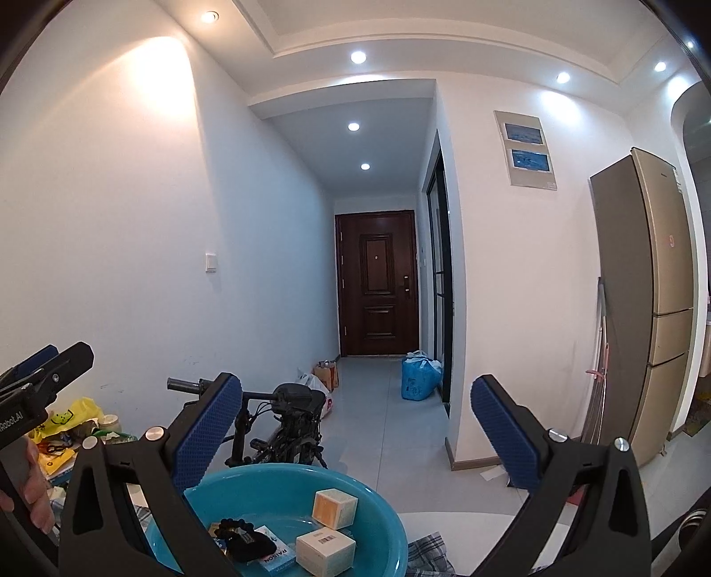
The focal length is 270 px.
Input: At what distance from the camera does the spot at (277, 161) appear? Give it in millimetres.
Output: 1990 mm from the camera.
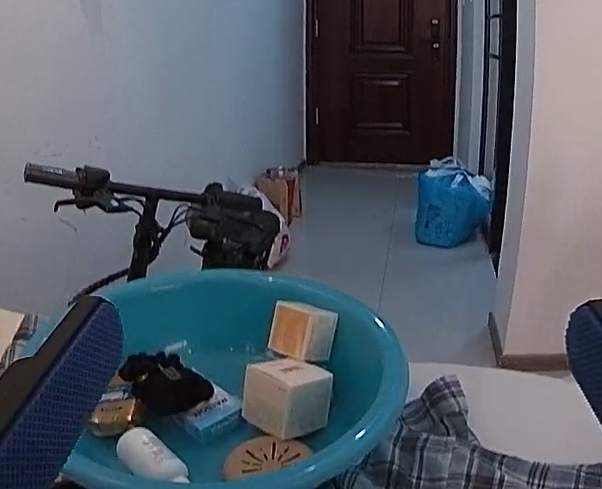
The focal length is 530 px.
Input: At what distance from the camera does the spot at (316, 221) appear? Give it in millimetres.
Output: 3150 mm from the camera.
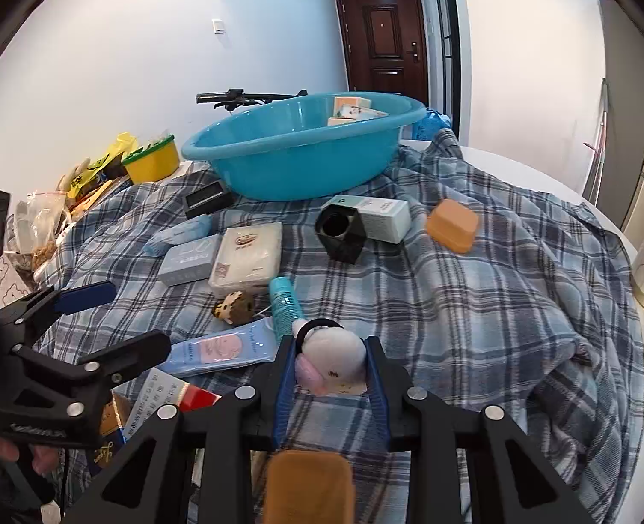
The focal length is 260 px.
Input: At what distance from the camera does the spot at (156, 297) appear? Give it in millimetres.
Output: 224 mm from the camera.
